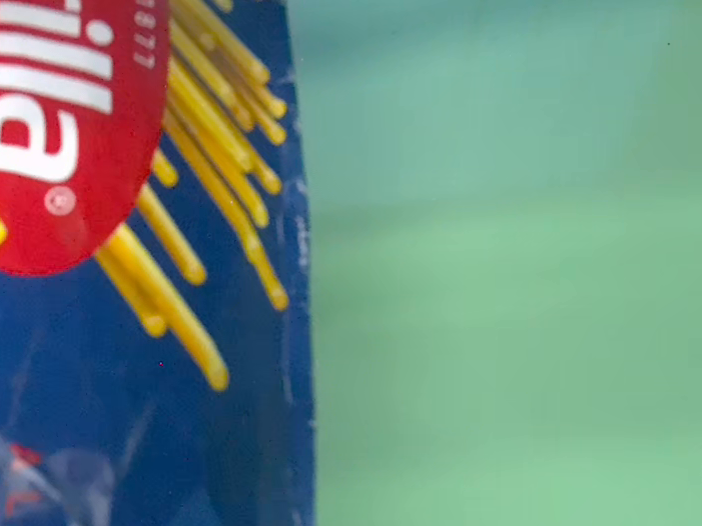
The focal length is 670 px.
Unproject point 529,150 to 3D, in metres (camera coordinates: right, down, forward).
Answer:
(0.033, -0.022, 0.169)

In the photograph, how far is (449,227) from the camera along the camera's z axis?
0.511ft

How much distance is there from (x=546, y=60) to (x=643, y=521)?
4.00 inches

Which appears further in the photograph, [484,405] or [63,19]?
[484,405]

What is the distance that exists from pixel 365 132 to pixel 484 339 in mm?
55

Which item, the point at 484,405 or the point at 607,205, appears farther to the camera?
the point at 607,205

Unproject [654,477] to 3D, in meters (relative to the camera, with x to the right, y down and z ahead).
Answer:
(0.043, 0.032, 0.129)

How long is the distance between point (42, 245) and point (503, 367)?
0.09 m

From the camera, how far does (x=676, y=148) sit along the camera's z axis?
170 mm

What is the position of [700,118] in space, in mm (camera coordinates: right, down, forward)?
(64, -27, 176)

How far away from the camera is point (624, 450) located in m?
0.13

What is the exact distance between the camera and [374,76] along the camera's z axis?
183 mm

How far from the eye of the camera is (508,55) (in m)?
0.19

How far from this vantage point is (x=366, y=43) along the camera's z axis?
0.19 m

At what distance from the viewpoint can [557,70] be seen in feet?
0.61

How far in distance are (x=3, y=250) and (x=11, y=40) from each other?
0.03 metres

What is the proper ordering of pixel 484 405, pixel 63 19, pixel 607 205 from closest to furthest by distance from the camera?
pixel 63 19, pixel 484 405, pixel 607 205

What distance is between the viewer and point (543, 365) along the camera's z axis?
139mm

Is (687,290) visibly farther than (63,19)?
Yes

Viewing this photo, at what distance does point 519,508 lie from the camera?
12.3 cm

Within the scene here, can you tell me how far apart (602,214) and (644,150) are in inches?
0.74

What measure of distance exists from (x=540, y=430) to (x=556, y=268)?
0.107 ft

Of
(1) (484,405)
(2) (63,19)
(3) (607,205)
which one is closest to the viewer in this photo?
(2) (63,19)
